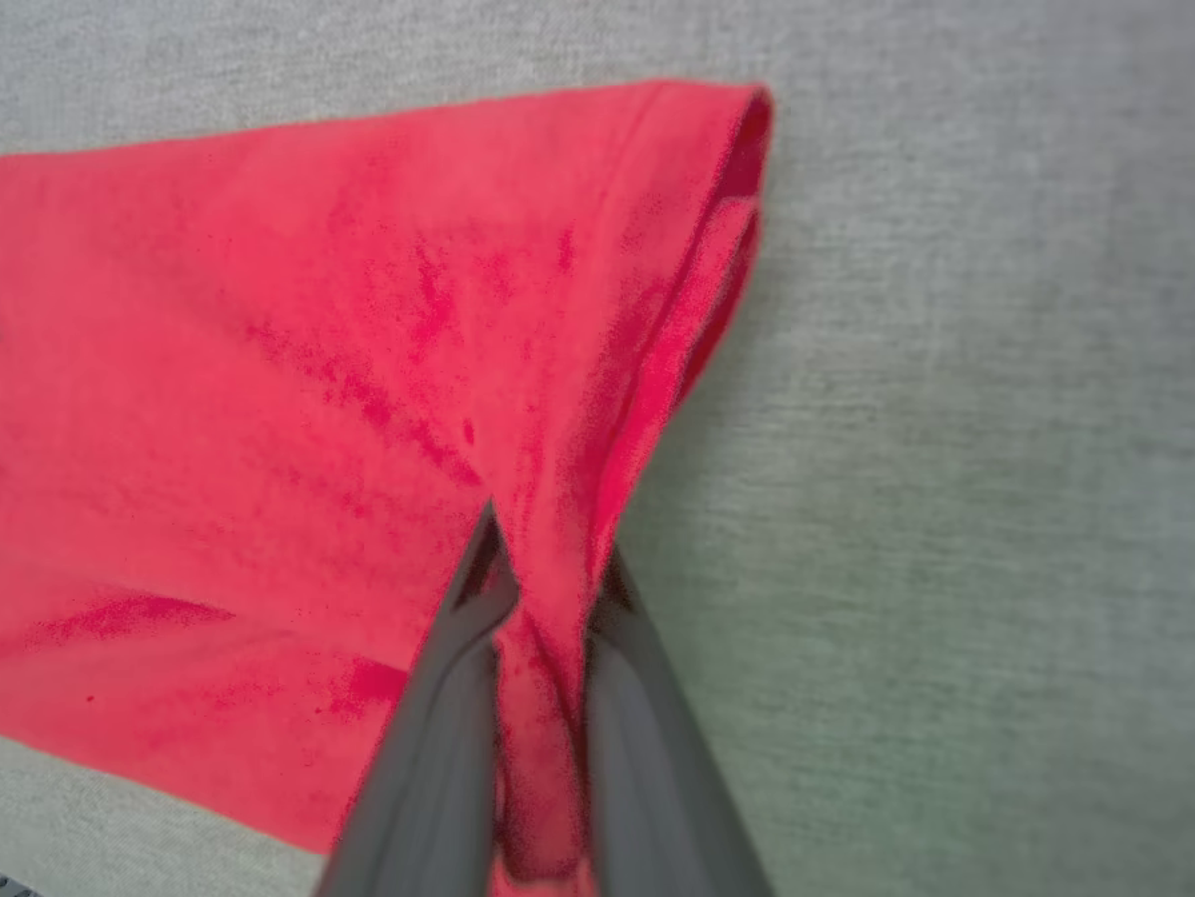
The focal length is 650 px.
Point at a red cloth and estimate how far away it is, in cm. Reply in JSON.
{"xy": [123, 395], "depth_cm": 14.3}
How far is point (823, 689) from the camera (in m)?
0.11
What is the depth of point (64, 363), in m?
0.15
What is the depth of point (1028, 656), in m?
0.10
